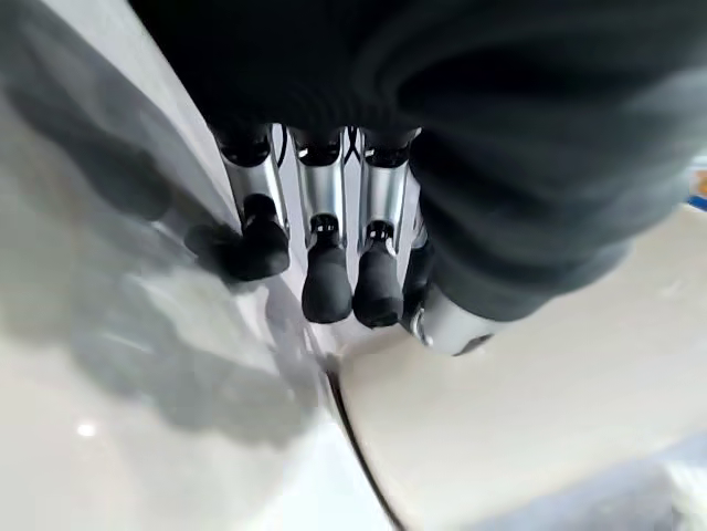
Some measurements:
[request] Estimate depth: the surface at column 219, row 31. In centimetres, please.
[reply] 6.2 centimetres
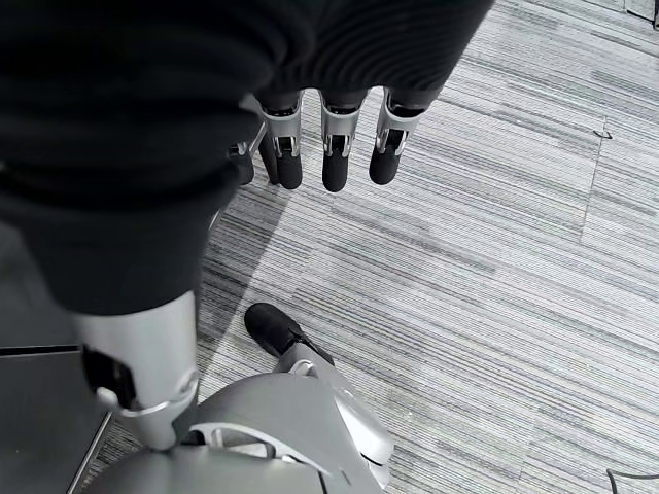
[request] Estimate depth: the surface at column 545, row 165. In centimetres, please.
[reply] 61.7 centimetres
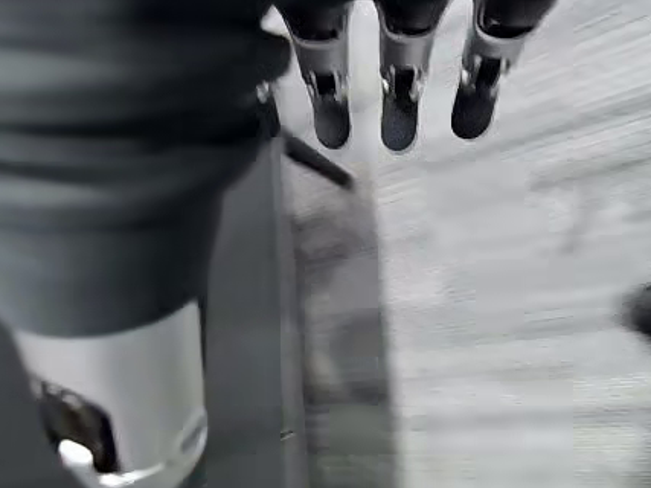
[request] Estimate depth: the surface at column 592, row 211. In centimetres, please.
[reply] 54.6 centimetres
